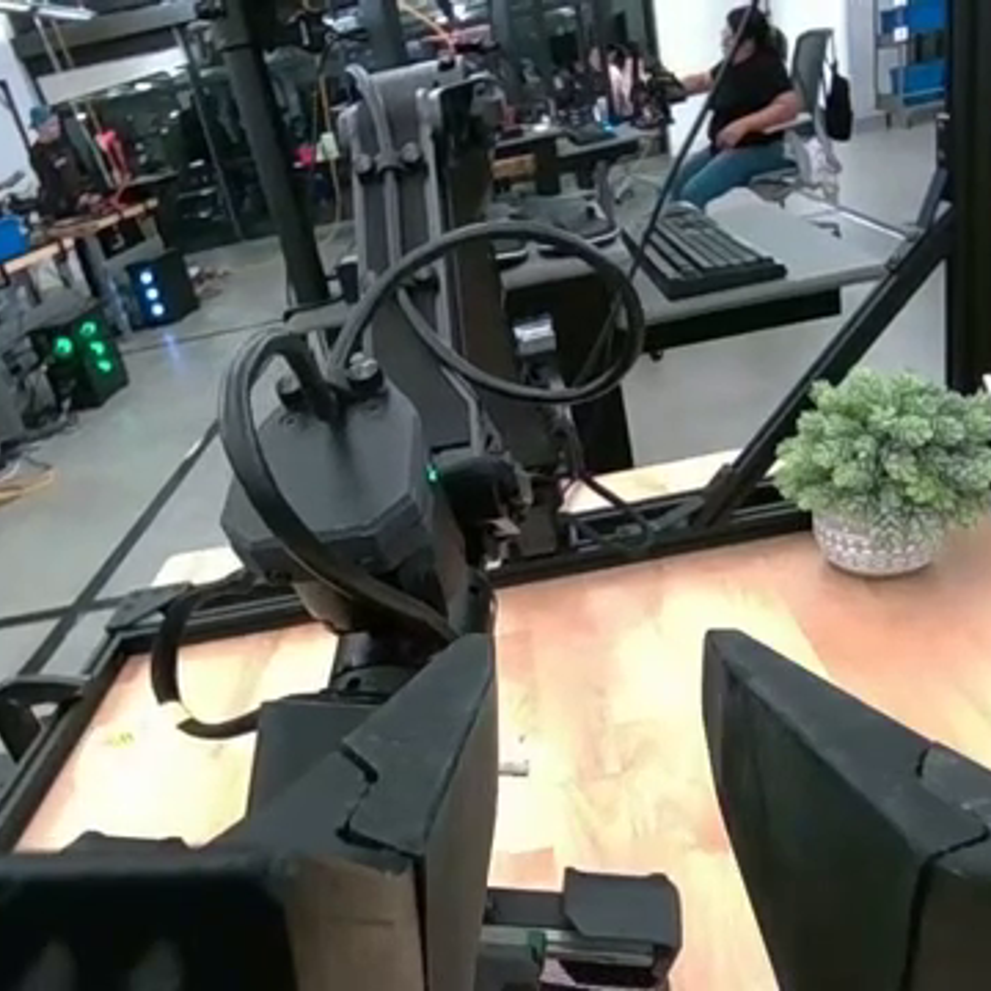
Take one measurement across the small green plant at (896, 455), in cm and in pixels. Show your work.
Physical size ≈ 11.1 cm
Edges: (875, 532), (918, 378)
Size in the image = √((918 - 875)² + (532 - 378)²) = 160 px
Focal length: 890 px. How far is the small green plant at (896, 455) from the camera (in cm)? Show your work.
Distance from the camera = focal length · physical size / size in the image = 890 · 11.1 / 160 = 61.7 cm
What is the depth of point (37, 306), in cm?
481.9
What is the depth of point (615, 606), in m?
0.690
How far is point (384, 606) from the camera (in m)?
0.264
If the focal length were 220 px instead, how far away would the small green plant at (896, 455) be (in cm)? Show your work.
Distance from the camera = focal length · physical size / size in the image = 220 · 11.1 / 160 = 15.3 cm
